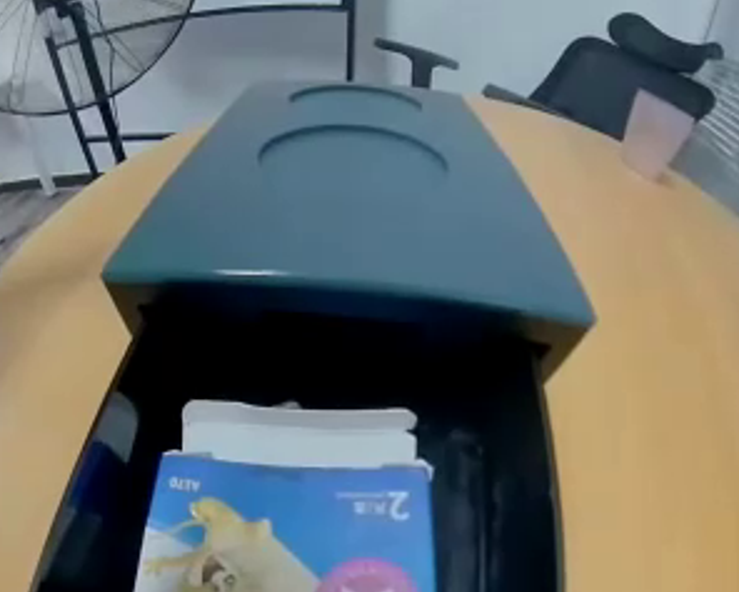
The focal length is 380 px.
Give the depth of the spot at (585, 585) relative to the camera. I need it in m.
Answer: approximately 0.112 meters
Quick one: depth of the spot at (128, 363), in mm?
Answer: approximately 100 millimeters
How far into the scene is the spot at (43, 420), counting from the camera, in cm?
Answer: approximately 12.6 centimeters
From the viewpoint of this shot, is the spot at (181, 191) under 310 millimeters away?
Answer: yes
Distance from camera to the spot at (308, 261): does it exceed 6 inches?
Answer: no
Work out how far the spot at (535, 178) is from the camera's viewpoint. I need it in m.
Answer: approximately 0.379 meters
